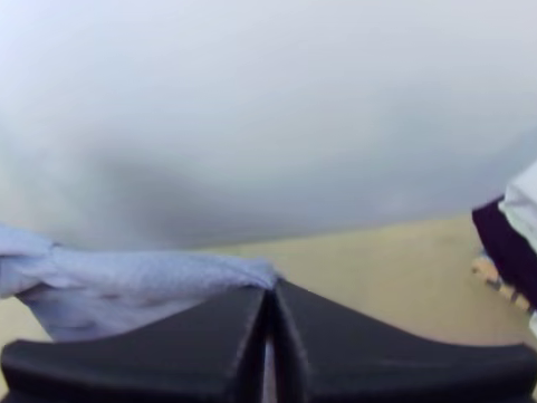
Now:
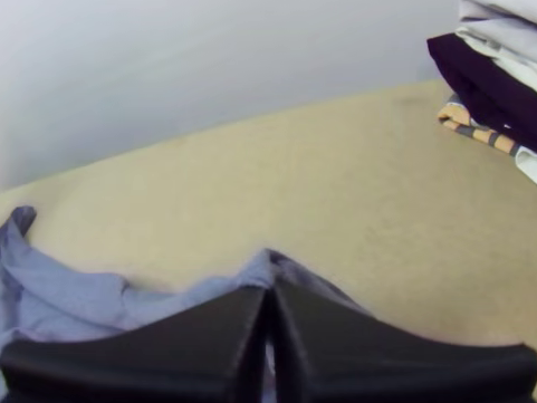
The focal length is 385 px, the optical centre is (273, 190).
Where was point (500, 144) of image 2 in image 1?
[520, 303]
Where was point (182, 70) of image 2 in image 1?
[232, 176]
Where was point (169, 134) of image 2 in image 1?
[217, 226]
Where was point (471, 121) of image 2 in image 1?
[499, 278]
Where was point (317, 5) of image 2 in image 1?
[366, 128]
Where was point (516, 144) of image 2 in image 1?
[532, 307]
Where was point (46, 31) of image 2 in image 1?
[91, 123]
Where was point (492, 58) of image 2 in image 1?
[526, 238]
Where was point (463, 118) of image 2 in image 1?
[492, 275]
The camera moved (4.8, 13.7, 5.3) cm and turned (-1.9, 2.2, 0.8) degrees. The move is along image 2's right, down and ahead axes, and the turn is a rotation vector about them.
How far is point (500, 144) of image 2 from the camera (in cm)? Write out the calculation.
Same point in image 1: (520, 303)
Lens distortion: too large to triangulate
Estimated depth ~ 27.8 cm
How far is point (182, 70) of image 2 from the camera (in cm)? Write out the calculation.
Same point in image 1: (232, 176)
Lens distortion: too large to triangulate
Estimated depth ~ 54.2 cm
